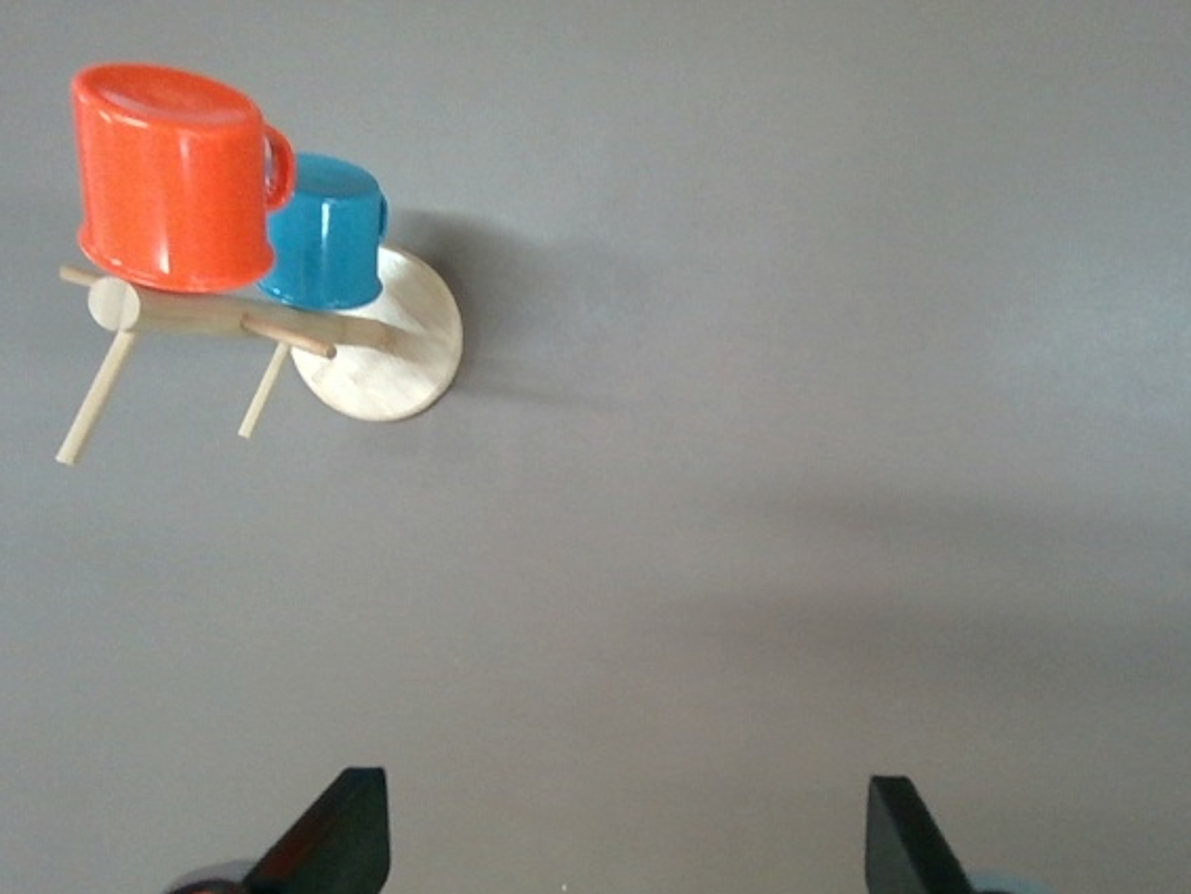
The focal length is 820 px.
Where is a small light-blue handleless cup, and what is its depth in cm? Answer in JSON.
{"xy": [325, 232], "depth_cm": 46.1}
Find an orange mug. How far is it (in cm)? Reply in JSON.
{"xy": [184, 169], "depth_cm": 32.3}
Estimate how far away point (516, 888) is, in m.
0.702
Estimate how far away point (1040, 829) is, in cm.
68.6
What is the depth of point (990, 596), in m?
0.652
